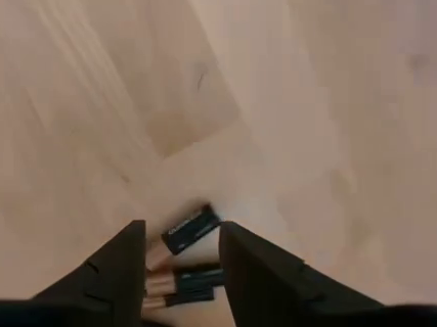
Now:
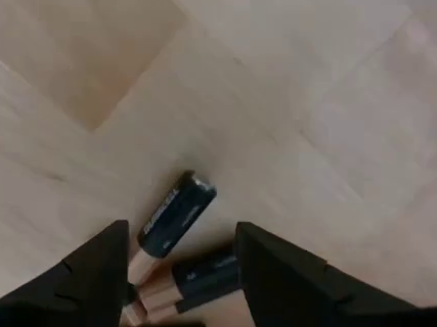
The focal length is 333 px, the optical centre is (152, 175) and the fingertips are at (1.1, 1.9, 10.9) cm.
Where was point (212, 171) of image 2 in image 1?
[222, 208]
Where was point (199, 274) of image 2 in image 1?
[191, 276]
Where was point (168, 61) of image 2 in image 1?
[221, 136]
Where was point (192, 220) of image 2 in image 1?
[203, 234]
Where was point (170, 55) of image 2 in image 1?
[224, 133]
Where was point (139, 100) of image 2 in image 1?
[197, 151]
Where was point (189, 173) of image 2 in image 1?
[209, 204]
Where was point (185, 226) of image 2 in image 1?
[197, 237]
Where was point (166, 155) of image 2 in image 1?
[199, 188]
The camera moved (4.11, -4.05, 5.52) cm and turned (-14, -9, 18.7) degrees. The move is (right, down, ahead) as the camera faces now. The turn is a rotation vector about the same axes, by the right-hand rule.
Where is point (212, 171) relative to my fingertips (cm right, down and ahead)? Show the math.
Match in image 1: (222, 208)
Lens distortion: small
Corrected for the turn = (222, 208) rotated by (14, 9, -18.7) degrees = (274, 92)
Disparity in y = 92 - 171 = -79 px
Pixels from centre = 92 - 175 = -83 px
Depth = (focal length · move down - pixels from centre · move ahead) / disparity = (333 · (-4.05) - (-83) · 5.52) / (-79) = (-1348.65 - (-458.16)) / (-79) = -890.49 / (-79) = 11.3 cm
Right of the camera = (x - centre x) · depth / focal length = (212 - 152) · 11.3 / 333 = 2.0 cm
Down from the camera = (y - centre y) · depth / focal length = (171 - 175) · 11.3 / 333 = -0.1 cm
From the fingertips = (right, down, depth) - fingertips = (2.0, -0.1, 11.3) - (1.1, 1.9, 10.9) = (0.9, -2.0, 0.4) cm
Between the fingers? maybe
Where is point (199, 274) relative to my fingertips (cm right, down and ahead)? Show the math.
Match in image 1: (191, 276)
Lens distortion: small
Corrected for the turn = (191, 276) rotated by (14, 9, -18.7) degrees = (260, 169)
Disparity in y = 169 - 274 = -105 px
Pixels from centre = 169 - 175 = -6 px
Depth = (focal length · move down - pixels from centre · move ahead) / disparity = (333 · (-4.05) - (-6) · 5.52) / (-105) = (-1348.65 - (-33.12)) / (-105) = -1315.53 / (-105) = 12.5 cm
Right of the camera = (x - centre x) · depth / focal length = (199 - 152) · 12.5 / 333 = 1.8 cm
Down from the camera = (y - centre y) · depth / focal length = (274 - 175) · 12.5 / 333 = 3.7 cm
From the fingertips = (right, down, depth) - fingertips = (1.8, 3.7, 12.5) - (1.1, 1.9, 10.9) = (0.7, 1.8, 1.6) cm
Between the fingers? no
